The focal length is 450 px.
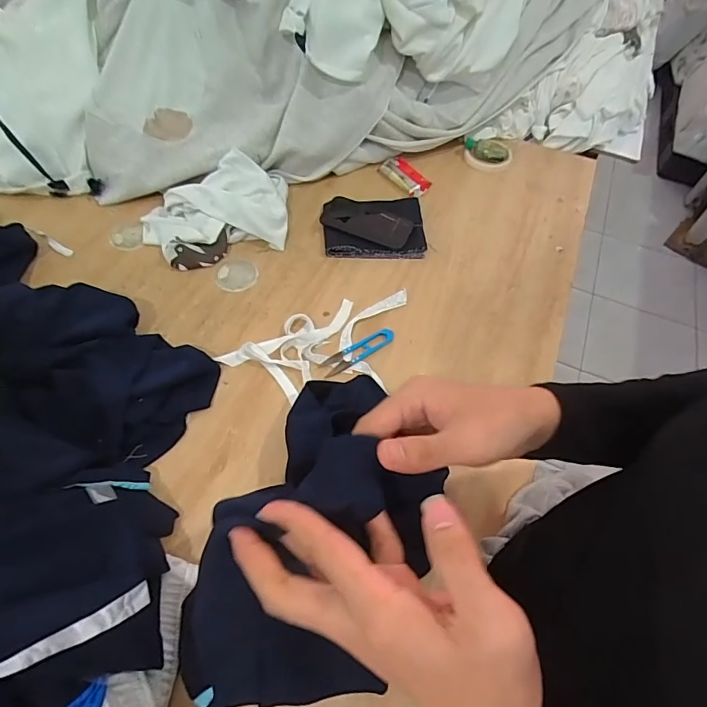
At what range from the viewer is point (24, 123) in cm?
74.6

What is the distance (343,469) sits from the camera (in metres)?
0.294

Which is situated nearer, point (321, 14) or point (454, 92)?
point (321, 14)

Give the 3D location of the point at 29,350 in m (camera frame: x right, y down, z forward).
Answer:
(-0.391, -0.003, 0.539)

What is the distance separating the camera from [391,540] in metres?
0.287

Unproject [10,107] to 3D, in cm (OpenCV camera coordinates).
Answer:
(-56.6, -40.6, 73.6)

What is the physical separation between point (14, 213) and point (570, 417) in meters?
0.898

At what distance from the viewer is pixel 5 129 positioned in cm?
74.4

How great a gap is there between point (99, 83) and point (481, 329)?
752 millimetres

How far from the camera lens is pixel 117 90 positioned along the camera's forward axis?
76.1 cm

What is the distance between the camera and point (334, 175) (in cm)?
85.8

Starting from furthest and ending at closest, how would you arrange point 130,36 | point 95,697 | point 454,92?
point 454,92 > point 130,36 > point 95,697

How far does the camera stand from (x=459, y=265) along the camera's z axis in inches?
29.57

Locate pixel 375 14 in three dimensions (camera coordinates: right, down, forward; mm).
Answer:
(36, -557, 732)

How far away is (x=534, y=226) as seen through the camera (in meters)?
0.814

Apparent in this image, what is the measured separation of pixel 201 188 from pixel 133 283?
0.190 metres

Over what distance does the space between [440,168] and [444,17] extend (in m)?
0.241

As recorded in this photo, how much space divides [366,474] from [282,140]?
65.3 cm

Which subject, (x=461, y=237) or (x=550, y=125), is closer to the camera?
(x=461, y=237)

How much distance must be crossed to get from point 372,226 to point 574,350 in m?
1.266

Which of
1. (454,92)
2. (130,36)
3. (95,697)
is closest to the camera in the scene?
(95,697)

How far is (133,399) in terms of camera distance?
1.793 feet

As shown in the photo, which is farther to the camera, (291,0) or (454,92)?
(454,92)
